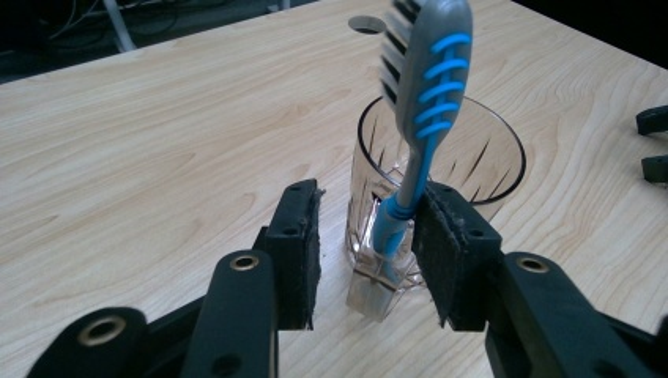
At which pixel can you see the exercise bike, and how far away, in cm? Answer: I can't spot any exercise bike.
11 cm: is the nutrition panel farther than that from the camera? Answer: I can't tell, because I don't see any nutrition panel.
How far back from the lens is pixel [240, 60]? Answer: 36.1 cm.
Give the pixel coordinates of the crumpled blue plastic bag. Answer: This photo doesn't show any crumpled blue plastic bag.
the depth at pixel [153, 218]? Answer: 23.4 cm.
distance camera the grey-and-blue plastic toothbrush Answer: 7.7 cm.
